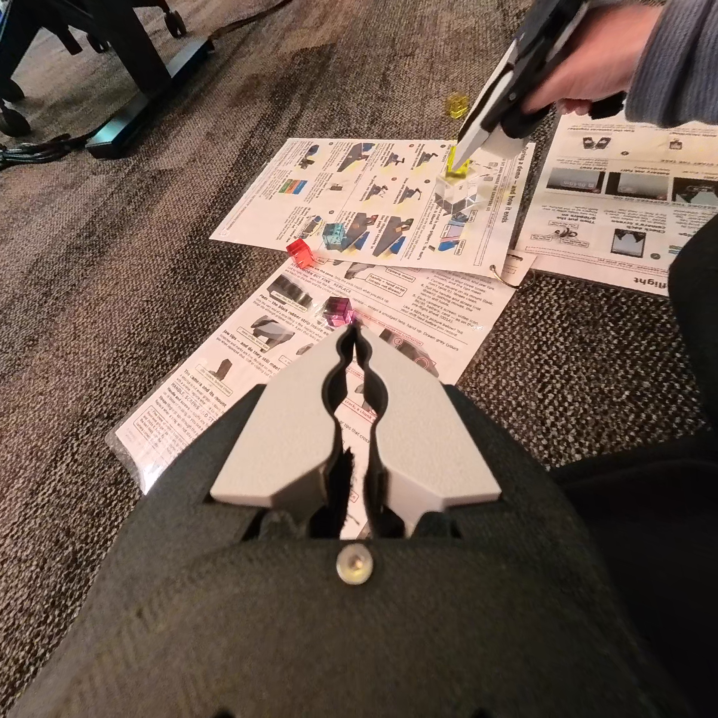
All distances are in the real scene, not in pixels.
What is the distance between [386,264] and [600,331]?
0.238 m

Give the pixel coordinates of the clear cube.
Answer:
(458, 194)

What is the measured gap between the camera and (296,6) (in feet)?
3.267

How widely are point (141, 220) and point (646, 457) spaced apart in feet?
2.503

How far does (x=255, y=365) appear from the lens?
1.142 feet

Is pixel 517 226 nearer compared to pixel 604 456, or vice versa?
pixel 604 456

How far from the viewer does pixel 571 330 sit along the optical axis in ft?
0.982

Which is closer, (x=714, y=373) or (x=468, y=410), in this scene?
(x=468, y=410)

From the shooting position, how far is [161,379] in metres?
0.365

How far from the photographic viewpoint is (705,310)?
0.249 metres

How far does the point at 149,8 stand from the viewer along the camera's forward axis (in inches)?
56.03

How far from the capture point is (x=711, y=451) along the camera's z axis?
0.734 feet

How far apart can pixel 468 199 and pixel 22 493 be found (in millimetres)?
624

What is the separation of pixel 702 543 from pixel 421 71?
831mm

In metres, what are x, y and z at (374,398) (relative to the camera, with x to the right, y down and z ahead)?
(0.006, 0.014, 0.107)

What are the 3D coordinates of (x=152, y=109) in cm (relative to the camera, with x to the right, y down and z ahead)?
(-50.9, -61.4, 74.0)

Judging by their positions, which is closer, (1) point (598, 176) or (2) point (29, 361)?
(1) point (598, 176)

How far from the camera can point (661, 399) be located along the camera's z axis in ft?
0.838
